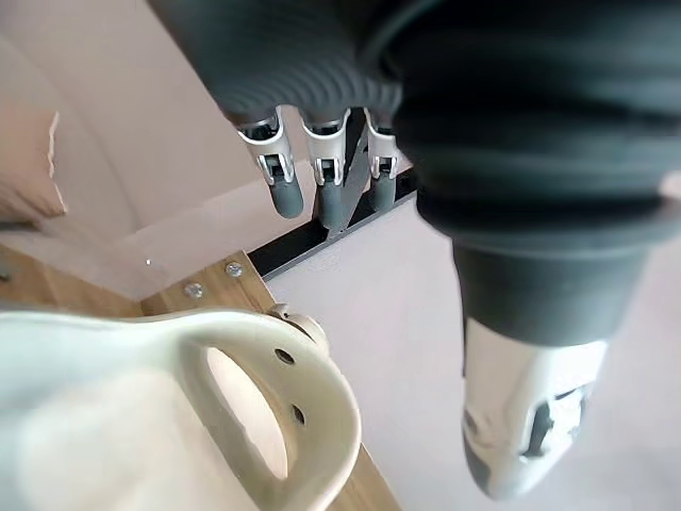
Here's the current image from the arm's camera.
<question>Tell me if the spot at pixel (296, 93) is beyond 1.2 inches from the camera. Answer yes or no.</question>
<answer>Yes</answer>
<question>Please identify which of the spot at pixel (283, 402) and the spot at pixel (597, 167) is nearest the camera.</question>
<answer>The spot at pixel (597, 167)</answer>
<question>Where along the depth axis is the spot at pixel (236, 323), counting from the camera?</question>
<answer>About 3.8 inches</answer>
<question>What's the depth of the spot at pixel (554, 312) in this frame?</question>
<answer>About 2.1 inches</answer>
